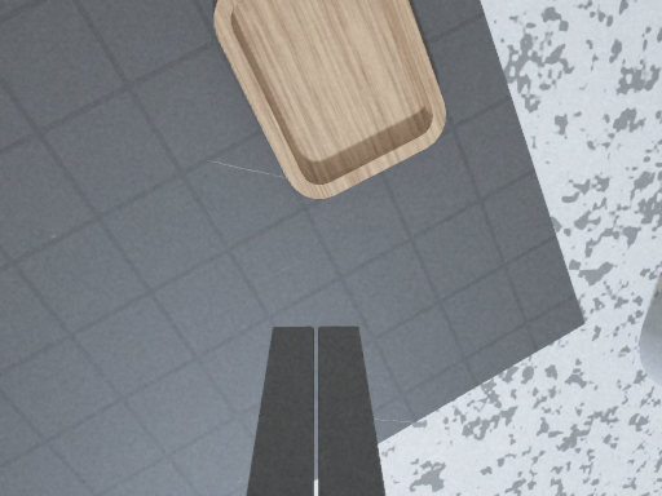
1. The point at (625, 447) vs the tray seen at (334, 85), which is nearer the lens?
the tray seen at (334, 85)
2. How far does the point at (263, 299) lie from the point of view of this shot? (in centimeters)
24.2 cm
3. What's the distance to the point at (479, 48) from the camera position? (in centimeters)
23.0 cm
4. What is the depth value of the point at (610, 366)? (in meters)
0.307 m
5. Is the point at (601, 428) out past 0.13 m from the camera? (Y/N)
Y
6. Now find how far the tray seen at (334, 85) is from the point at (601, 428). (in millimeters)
266 mm
